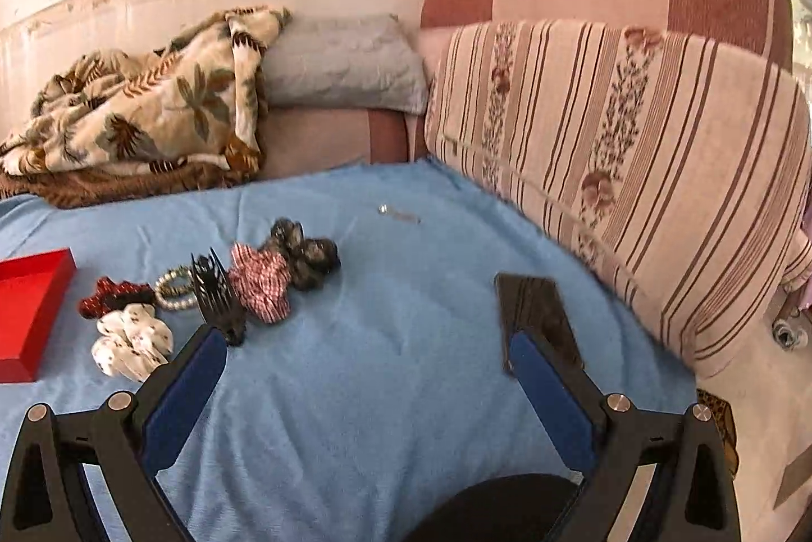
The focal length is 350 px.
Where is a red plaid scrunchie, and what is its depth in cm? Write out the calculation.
Pixel: (260, 276)
Edge pixels: (258, 318), (259, 251)
Span in the image = sqrt((259 - 258)^2 + (318 - 251)^2) = 67 px
True span: about 7.0 cm
Distance = focal length * true span / span in the image = 350 * 7.0 / 67 = 36.6 cm
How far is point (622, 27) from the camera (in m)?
0.281
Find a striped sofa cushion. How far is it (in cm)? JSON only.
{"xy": [660, 154], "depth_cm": 25.9}
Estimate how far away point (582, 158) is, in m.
0.375
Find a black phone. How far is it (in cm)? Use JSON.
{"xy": [532, 304], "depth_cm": 34.5}
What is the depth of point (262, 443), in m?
0.211
